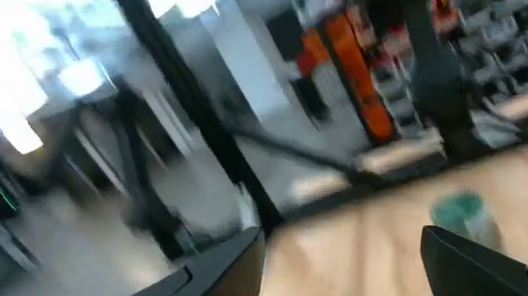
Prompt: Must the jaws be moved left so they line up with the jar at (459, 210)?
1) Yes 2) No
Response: 2)

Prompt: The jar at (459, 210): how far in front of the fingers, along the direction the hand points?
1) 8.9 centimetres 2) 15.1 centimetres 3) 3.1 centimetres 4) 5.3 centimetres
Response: 2)

